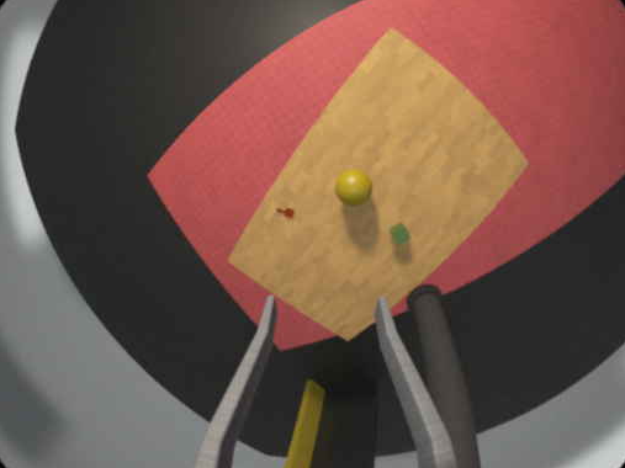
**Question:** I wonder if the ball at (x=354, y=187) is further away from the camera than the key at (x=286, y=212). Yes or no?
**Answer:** no

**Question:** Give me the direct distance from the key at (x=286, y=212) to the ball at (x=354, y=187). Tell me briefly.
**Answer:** Looks like 0.166 m.

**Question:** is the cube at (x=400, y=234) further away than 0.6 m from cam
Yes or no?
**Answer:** no

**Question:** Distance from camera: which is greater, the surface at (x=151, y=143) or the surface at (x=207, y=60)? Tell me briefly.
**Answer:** The surface at (x=151, y=143) is farther.

